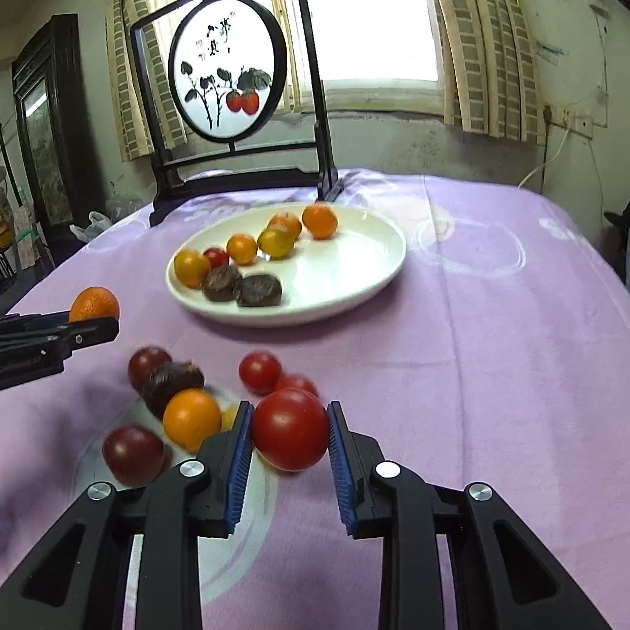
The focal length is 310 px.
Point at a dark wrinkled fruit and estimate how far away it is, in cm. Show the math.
Position in the image: (257, 289)
Endpoints: (234, 291), (281, 289)
Size in the image = sqrt((281 - 234)^2 + (291 - 289)^2) = 47 px
Actual size: about 4.1 cm
Distance = focal length * actual size / size in the image = 310 * 4.1 / 47 = 27.0 cm
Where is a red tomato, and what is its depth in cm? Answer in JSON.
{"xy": [290, 422], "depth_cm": 10.2}
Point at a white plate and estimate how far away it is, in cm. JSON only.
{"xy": [332, 276], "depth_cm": 30.8}
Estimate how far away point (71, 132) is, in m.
1.02
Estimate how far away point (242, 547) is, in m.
0.14
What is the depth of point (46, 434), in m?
0.20
